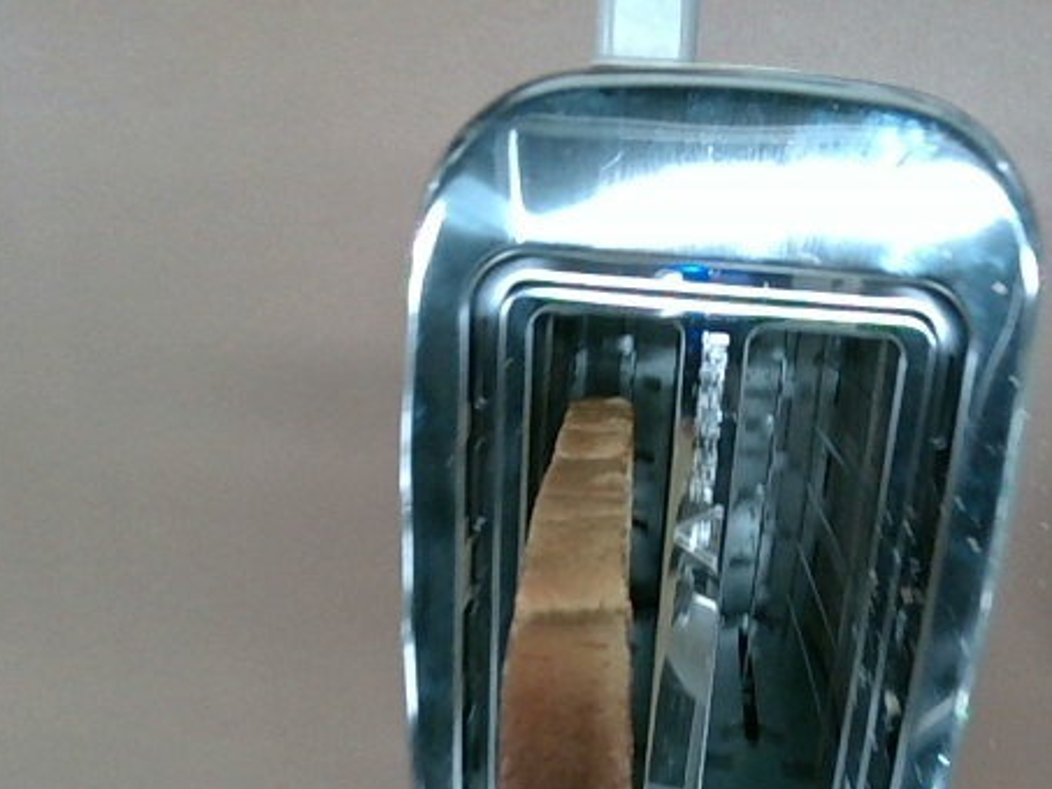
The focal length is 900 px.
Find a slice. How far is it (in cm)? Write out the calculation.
Pixel: (572, 650)
Endpoints: (507, 646), (630, 646)
Size in pixels = 630 - 507 = 123 px
Physical size ~ 1.8 cm
Depth = focal length * physical size / size in pixels = 900 * 1.8 / 123 = 13.2 cm
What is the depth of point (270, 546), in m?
0.43
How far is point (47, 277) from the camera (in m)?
0.40
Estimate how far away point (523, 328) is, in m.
0.21
